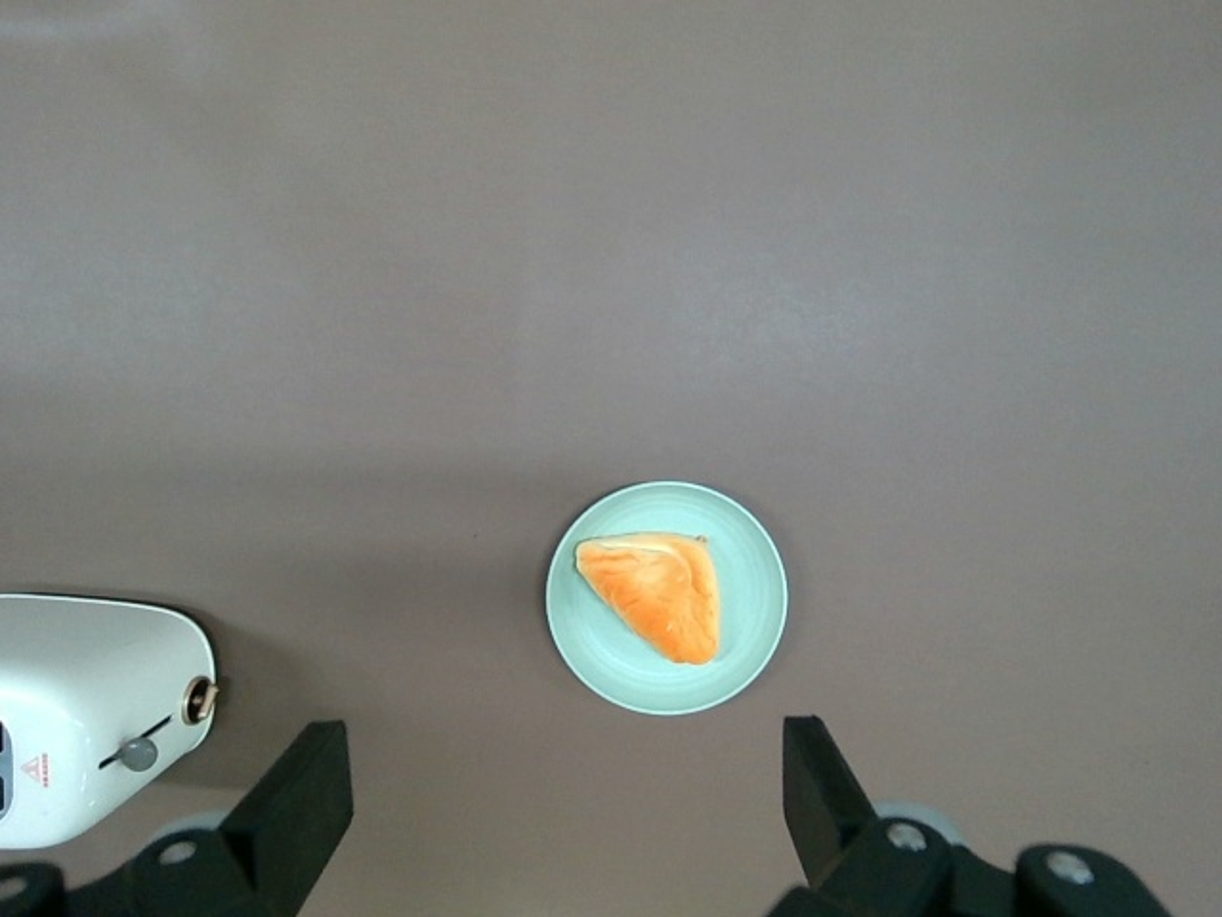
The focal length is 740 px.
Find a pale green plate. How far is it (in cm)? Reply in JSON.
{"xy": [604, 654], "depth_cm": 63.2}
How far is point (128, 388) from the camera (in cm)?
62.4
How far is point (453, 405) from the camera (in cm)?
62.2
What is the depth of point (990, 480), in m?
0.624
